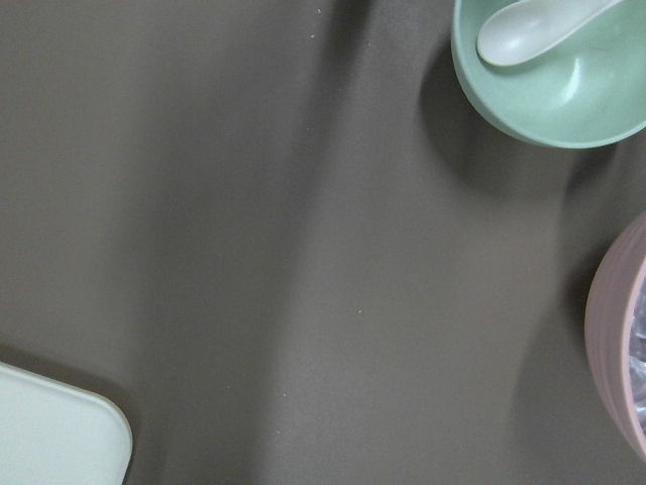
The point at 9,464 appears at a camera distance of 303 millimeters.
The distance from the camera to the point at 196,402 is 305 millimeters.
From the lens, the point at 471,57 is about 293 millimeters away.
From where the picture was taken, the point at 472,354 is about 307 millimeters away.
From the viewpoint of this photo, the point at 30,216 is 301 millimeters away.
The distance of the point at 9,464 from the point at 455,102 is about 375 millimeters.
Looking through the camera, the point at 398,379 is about 306 millimeters away.
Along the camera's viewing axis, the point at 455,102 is 304 millimeters out.
